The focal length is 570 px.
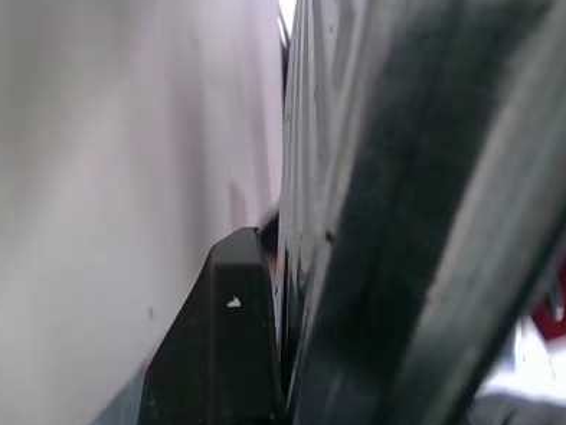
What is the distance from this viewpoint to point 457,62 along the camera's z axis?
0.045 meters

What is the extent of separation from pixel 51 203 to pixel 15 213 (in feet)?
0.066

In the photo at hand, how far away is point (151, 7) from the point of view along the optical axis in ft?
0.867

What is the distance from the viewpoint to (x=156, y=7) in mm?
268

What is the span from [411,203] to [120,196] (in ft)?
0.665

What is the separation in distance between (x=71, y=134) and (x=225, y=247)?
0.126 meters

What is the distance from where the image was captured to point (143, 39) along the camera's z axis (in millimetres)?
255

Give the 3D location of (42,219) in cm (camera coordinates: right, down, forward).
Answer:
(-7.7, 0.2, 17.6)

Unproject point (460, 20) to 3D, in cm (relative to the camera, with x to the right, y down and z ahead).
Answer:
(1.3, -1.4, 4.4)

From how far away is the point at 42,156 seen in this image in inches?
6.88

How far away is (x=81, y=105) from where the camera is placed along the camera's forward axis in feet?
0.654

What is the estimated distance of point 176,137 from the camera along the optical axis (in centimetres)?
30.8

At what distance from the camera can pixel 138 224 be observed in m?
0.258

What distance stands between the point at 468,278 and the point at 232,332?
1.15 inches

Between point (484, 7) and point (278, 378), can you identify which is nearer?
point (484, 7)

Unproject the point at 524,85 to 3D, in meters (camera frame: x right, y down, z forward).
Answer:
(0.018, -0.010, 0.044)

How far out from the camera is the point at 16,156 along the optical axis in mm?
162
